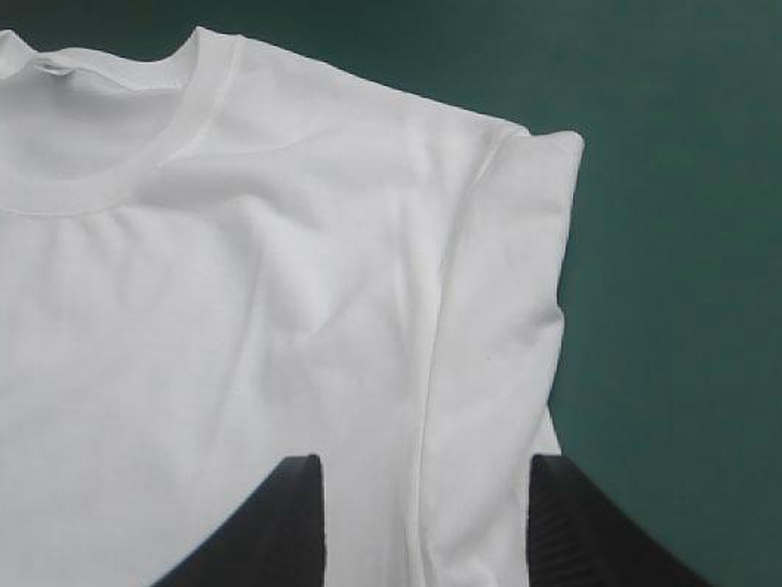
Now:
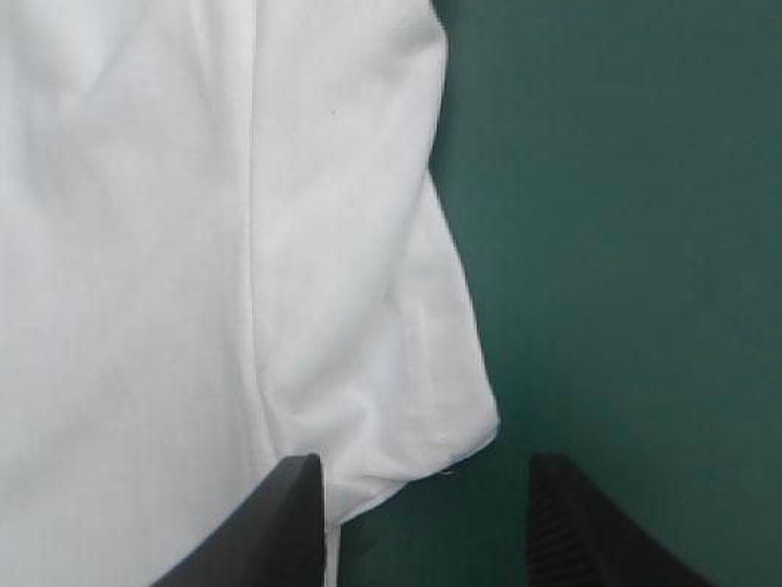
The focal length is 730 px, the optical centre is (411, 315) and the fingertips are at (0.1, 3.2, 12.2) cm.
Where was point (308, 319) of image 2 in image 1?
[459, 498]
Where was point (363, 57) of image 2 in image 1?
[510, 326]
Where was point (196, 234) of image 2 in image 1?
[382, 434]
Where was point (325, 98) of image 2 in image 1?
[483, 350]
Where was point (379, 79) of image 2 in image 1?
[520, 341]
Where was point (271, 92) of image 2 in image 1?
[448, 344]
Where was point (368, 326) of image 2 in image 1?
[497, 511]
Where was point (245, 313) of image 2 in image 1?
[414, 490]
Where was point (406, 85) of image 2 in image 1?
[536, 346]
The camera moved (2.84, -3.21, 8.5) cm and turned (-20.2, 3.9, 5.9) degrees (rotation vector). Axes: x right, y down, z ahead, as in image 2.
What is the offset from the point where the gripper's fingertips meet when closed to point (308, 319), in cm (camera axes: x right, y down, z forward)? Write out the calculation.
In image 1: (459, 498)
Lens distortion: small
With the camera's turn undone = (459, 498) rotated by (20.2, -3.9, -5.9) degrees = (413, 234)
Disparity in x = 413 − 308 = 105 px
Pixels from centre = 413 − 411 = 2 px
Depth = (focal length × move right − pixels from centre × move ahead) ÷ disparity = (730 × 2.84 − 2 × 8.5) ÷ 105 = (2073.2 − 17) ÷ 105 = 2056.2 ÷ 105 = 19.6 cm
Right of the camera = (x − centre x) × depth ÷ focal length = (308 − 411) × 19.6 ÷ 730 = -2.8 cm
Down from the camera = (y − centre y) × depth ÷ focal length = (319 − 315) × 19.6 ÷ 730 = 0.1 cm
From the fingertips = (right, down, depth) − fingertips = (-2.8, 0.1, 19.6) − (0.1, 3.2, 12.2) = (-2.9, -3.1, 7.4) cm
Between the fingers? no
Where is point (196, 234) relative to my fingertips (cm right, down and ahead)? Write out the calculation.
In image 1: (382, 434)
Lens distortion: small
With the camera's turn undone = (382, 434) rotated by (20.2, -3.9, -5.9) degrees = (330, 179)
Disparity in x = 330 − 196 = 134 px
Pixels from centre = 330 − 411 = -81 px
Depth = (focal length × move right − pixels from centre × move ahead) ÷ disparity = (730 × 2.84 − (-81) × 8.5) ÷ 134 = (2073.2 − (-688.5)) ÷ 134 = 2761.7 ÷ 134 = 20.6 cm
Right of the camera = (x − centre x) × depth ÷ focal length = (196 − 411) × 20.6 ÷ 730 = -6.1 cm
Down from the camera = (y − centre y) × depth ÷ focal length = (234 − 315) × 20.6 ÷ 730 = -2.3 cm
From the fingertips = (right, down, depth) − fingertips = (-6.1, -2.3, 20.6) − (0.1, 3.2, 12.2) = (-6.2, -5.5, 8.4) cm
Between the fingers? no
